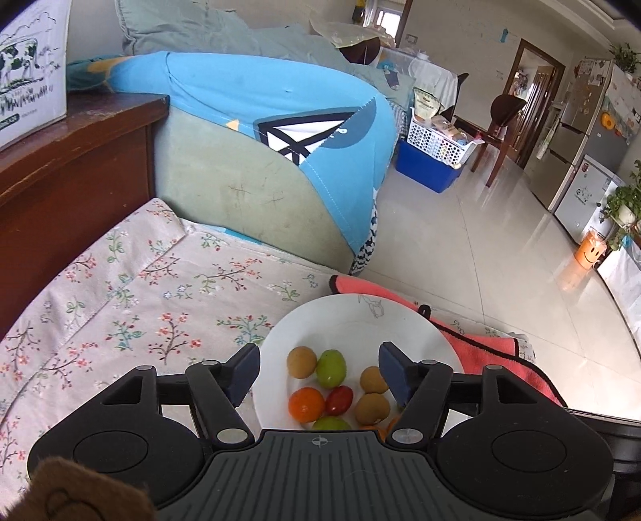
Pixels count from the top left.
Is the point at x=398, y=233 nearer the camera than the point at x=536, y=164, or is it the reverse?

It's the point at x=398, y=233.

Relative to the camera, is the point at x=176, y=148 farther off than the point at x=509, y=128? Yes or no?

no

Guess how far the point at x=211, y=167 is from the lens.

Roughly 361mm.

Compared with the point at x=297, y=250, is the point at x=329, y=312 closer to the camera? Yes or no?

yes

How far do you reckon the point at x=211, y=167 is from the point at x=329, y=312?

Close to 245mm.

